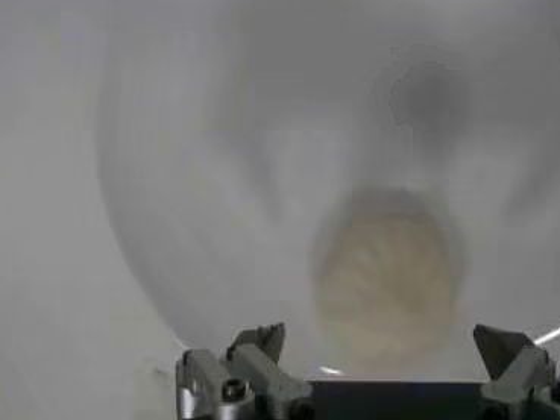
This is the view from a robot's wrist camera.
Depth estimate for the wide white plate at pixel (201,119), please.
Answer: 280 mm
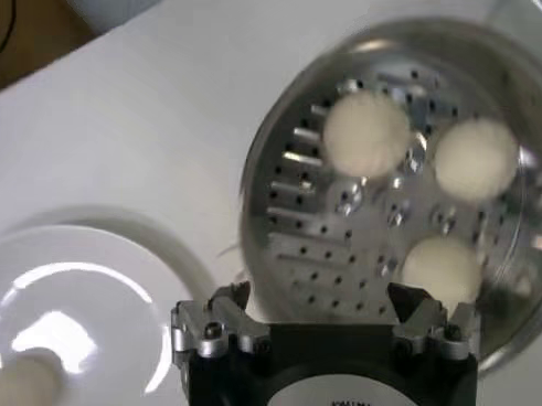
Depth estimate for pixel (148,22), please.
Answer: 450 mm
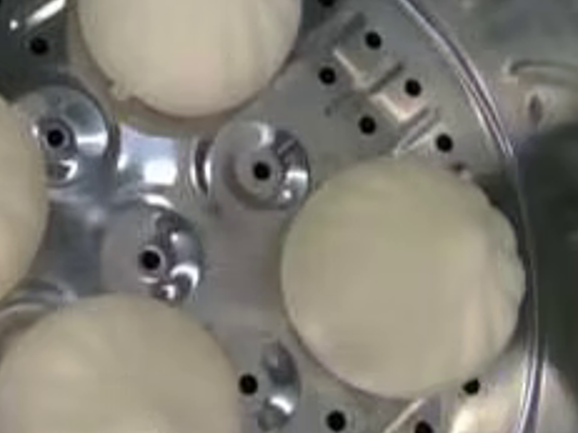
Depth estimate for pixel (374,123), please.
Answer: 309 mm
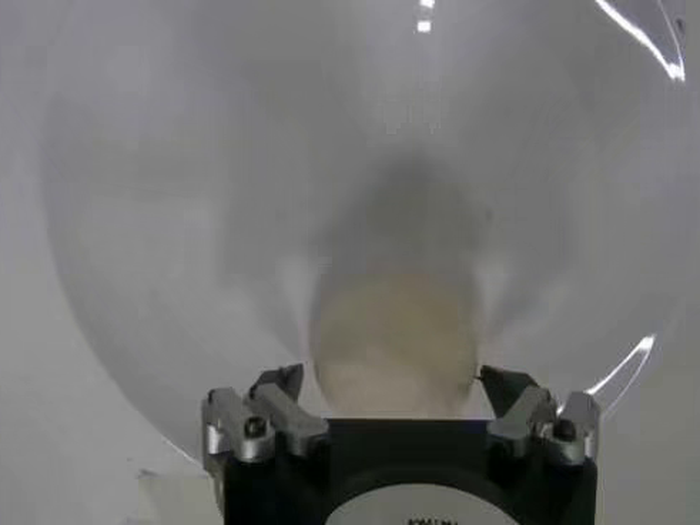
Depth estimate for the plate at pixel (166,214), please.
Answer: 234 mm
